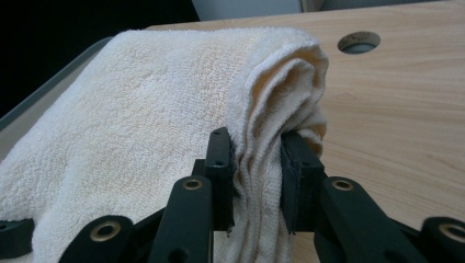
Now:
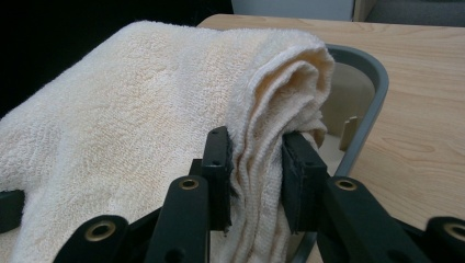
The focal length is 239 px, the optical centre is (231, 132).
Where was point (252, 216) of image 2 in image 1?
moved
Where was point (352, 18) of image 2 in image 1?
[302, 12]
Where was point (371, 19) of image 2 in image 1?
[322, 11]
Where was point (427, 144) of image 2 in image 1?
hidden
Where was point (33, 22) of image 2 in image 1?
[27, 51]
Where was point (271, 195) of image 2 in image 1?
moved
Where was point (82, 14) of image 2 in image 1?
[66, 40]
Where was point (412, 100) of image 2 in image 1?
hidden
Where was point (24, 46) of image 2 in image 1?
[23, 71]
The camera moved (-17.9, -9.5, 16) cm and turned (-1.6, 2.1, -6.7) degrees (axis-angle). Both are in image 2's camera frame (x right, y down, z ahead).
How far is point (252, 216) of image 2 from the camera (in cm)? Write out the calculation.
Same point in image 1: it moved, so can't triangulate
Depth ≈ 8.7 cm
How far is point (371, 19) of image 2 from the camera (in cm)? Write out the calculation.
Same point in image 1: (322, 11)
Lens distortion: small
Corrected for the turn = (322, 11) rotated by (1.6, -2.1, 6.7) degrees = (327, 15)
Shift in x = 327 - 371 = -44 px
Pixels from centre = 327 - 231 = 96 px
Depth = (focal length * move right - pixels from centre * move ahead) / shift = (239 * (-17.9) - 96 * 16) / (-44) = (-4278.1 - 1536) / (-44) = -5814.1 / (-44) = 132.1 cm
